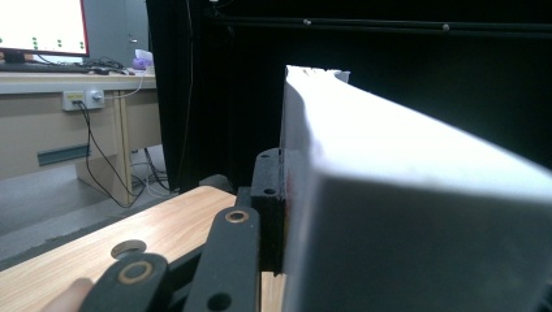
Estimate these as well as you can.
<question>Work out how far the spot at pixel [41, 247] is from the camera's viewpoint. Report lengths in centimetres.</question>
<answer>Roughly 125.6 cm</answer>
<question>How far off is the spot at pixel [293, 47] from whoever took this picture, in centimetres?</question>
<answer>Roughly 122.4 cm</answer>
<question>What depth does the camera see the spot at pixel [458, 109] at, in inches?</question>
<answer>Roughly 35.9 in</answer>
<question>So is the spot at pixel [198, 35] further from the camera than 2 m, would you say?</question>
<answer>No</answer>
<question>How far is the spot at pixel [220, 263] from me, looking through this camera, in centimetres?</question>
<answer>Roughly 6.4 cm</answer>
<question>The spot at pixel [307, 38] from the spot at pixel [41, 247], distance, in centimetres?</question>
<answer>Roughly 149.1 cm</answer>
